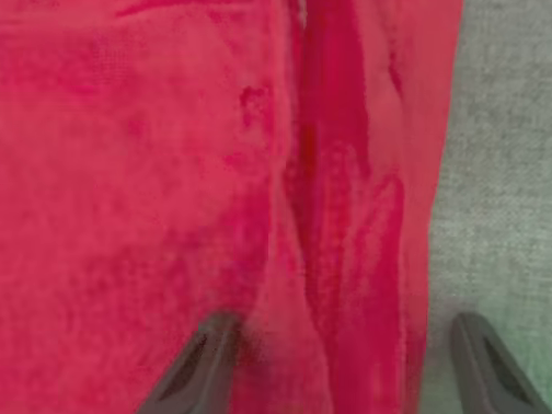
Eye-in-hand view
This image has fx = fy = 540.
pixel (145,226) z distance from camera: 4.2 in
distance from camera to pixel (345,88): 3.9 in
distance pixel (177,154) to pixel (345,88): 1.3 in
pixel (177,154) depth: 4.2 in
